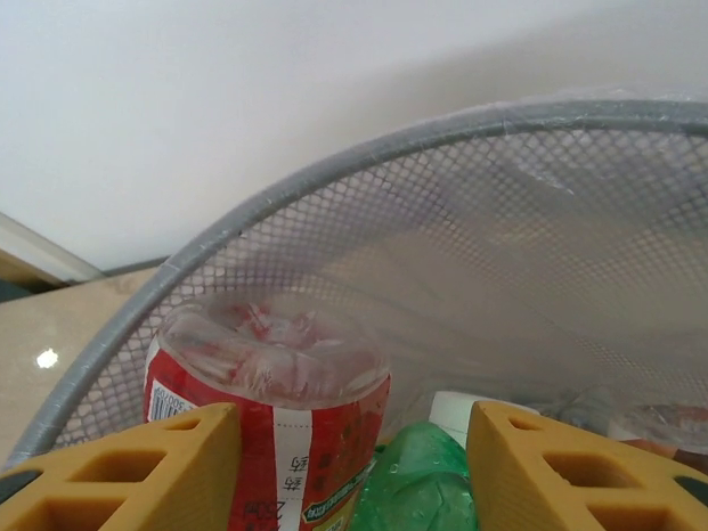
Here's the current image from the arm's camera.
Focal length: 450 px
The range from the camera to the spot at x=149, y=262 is 565 millimetres.
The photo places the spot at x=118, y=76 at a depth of 335 millimetres.
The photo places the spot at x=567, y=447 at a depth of 71 millimetres.
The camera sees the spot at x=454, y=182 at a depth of 132 millimetres.
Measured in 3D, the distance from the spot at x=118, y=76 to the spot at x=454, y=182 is 315 millimetres.
